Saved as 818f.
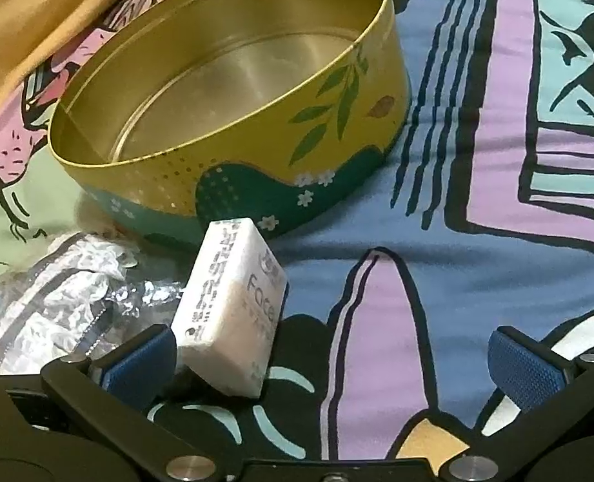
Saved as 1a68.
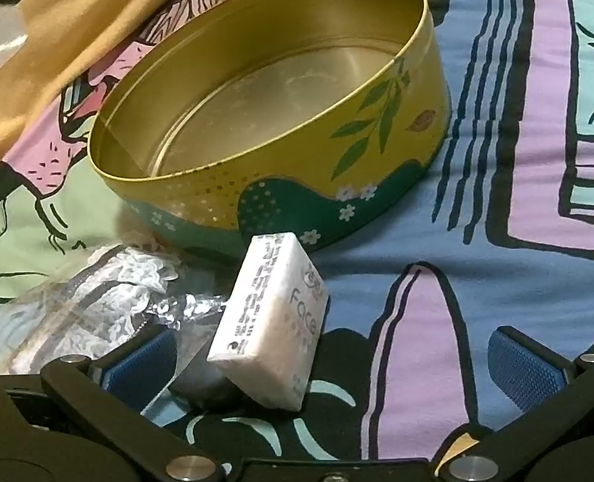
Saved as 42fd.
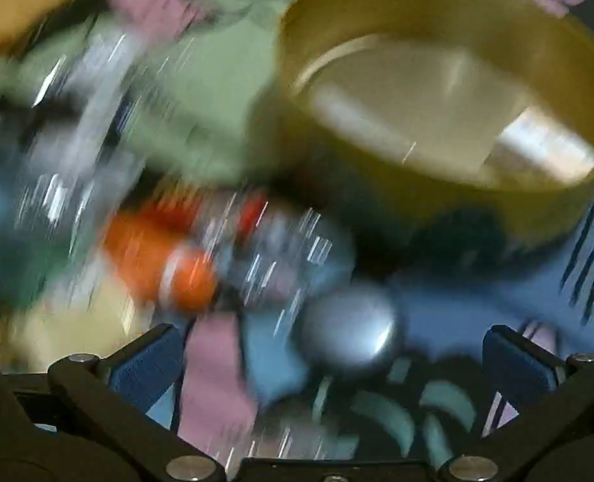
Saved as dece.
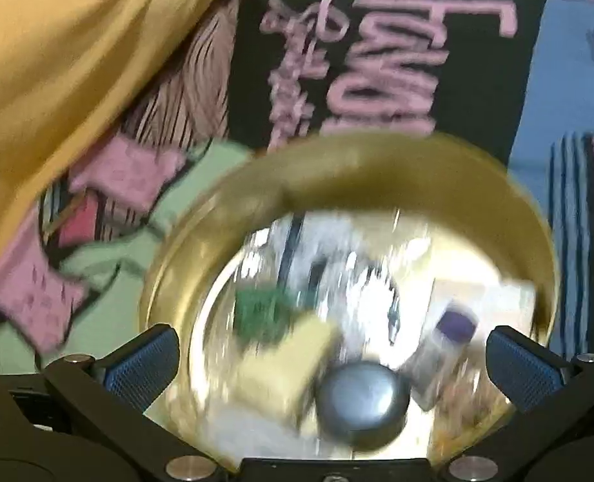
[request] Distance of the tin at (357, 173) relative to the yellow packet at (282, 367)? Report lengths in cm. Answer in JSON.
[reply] {"answer_cm": 17.1}
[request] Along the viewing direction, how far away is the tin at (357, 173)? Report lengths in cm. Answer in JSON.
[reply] {"answer_cm": 38.9}
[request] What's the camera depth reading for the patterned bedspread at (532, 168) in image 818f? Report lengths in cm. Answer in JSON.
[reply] {"answer_cm": 25.9}
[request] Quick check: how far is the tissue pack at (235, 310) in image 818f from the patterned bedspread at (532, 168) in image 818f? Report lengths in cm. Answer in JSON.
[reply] {"answer_cm": 18.8}
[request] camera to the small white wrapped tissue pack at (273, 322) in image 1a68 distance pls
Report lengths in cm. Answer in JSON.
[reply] {"answer_cm": 20.9}
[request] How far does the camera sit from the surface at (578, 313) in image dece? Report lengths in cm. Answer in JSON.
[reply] {"answer_cm": 30.4}
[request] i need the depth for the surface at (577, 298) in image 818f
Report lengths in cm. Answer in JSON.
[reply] {"answer_cm": 20.7}
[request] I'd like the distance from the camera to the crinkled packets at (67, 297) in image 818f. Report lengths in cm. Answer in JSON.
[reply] {"answer_cm": 25.1}
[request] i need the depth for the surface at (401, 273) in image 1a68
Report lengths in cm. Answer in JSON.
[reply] {"answer_cm": 26.1}
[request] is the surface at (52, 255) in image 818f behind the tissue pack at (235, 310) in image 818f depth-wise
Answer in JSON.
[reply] {"answer": true}
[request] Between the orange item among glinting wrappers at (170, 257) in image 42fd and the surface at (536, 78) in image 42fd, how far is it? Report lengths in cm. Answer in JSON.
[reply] {"answer_cm": 35.2}
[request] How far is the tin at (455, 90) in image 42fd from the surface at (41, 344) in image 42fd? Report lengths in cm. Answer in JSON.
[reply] {"answer_cm": 37.4}
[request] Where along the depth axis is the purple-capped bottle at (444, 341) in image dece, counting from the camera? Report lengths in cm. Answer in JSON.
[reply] {"answer_cm": 27.4}
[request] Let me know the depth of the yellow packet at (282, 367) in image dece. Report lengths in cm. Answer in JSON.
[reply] {"answer_cm": 30.8}
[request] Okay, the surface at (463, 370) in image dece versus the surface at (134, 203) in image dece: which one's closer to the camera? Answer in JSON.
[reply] {"answer": "surface at (463, 370) in image dece"}
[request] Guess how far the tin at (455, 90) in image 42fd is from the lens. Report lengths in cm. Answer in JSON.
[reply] {"answer_cm": 39.4}
